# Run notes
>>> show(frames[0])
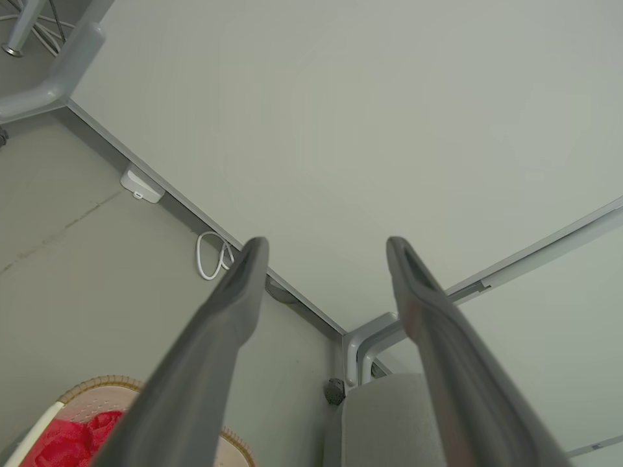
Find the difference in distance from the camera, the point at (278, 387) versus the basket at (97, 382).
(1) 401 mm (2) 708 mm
1

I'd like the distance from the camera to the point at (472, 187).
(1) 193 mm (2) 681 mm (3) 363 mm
2

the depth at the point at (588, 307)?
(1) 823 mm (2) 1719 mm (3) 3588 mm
1

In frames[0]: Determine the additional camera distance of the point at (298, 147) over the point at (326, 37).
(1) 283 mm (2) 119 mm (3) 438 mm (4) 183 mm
2

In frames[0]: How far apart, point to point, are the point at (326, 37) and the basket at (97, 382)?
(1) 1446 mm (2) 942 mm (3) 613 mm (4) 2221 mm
3

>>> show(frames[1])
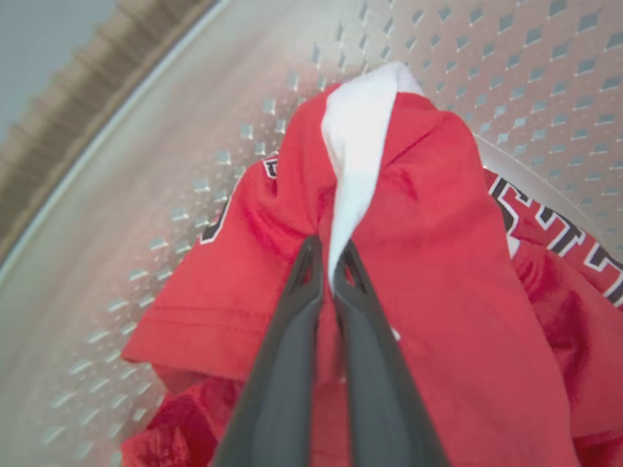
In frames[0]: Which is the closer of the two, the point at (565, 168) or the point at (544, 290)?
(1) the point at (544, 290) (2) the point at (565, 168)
2

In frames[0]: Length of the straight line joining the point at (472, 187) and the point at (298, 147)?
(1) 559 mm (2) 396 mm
2

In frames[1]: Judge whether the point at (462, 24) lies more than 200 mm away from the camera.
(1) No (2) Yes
1

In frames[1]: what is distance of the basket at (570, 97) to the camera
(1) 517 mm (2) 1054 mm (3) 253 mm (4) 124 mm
4

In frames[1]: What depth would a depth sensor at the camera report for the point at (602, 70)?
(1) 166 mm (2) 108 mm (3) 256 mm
2

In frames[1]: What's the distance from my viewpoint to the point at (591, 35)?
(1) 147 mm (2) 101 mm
2

